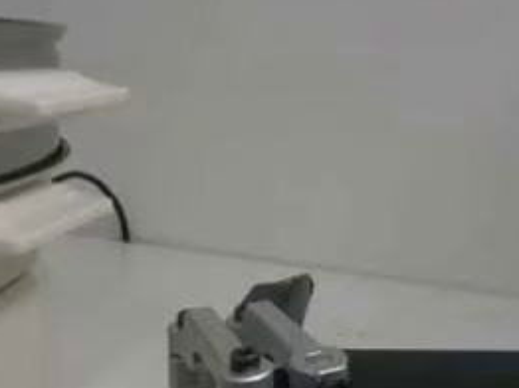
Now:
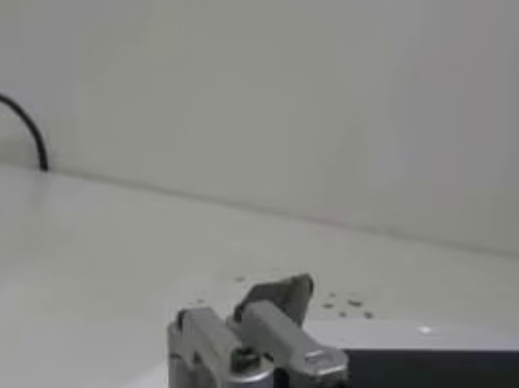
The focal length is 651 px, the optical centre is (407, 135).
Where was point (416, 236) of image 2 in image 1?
[491, 290]
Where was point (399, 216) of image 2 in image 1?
[473, 271]
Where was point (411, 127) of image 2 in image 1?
[480, 184]
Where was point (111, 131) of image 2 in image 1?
[189, 201]
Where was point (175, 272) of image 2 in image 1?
hidden
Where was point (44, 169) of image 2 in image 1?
[126, 240]
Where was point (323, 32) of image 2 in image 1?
[391, 97]
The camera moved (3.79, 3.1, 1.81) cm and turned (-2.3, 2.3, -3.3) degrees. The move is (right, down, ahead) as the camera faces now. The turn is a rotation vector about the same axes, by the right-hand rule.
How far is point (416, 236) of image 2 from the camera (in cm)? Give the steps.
Same point in image 1: (491, 290)
Lens distortion: small
Corrected for the turn = (491, 290) rotated by (2.3, -2.3, 3.3) degrees = (456, 266)
Disparity in x = 456 - 416 = 40 px
Pixels from centre = 456 - 407 = 49 px
Depth = (focal length * move right - pixels from centre * move ahead) / disparity = (651 * 3.79 - 49 * 1.81) / 40 = (2467.29 - 88.69) / 40 = 2378.6 / 40 = 59.5 cm
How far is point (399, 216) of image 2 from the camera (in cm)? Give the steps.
Same point in image 1: (473, 271)
Lens distortion: small
Corrected for the turn = (473, 271) rotated by (2.3, -2.3, 3.3) degrees = (439, 246)
Disparity in x = 439 - 399 = 40 px
Pixels from centre = 439 - 407 = 32 px
Depth = (focal length * move right - pixels from centre * move ahead) / disparity = (651 * 3.79 - 32 * 1.81) / 40 = (2467.29 - 57.92) / 40 = 2409.37 / 40 = 60.2 cm
